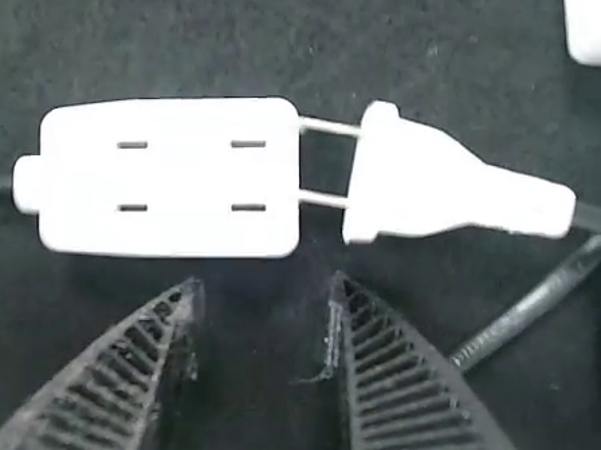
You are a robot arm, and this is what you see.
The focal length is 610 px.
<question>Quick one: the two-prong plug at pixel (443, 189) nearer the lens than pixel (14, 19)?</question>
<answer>Yes</answer>
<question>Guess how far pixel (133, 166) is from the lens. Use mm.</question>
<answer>Somewhere near 115 mm.</answer>
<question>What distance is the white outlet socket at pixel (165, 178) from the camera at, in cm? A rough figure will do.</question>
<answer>Roughly 11 cm.</answer>
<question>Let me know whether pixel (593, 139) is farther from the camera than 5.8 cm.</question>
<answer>Yes</answer>
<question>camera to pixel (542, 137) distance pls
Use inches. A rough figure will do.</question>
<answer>The depth is 5 in.</answer>
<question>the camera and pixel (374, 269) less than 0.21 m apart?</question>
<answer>Yes</answer>
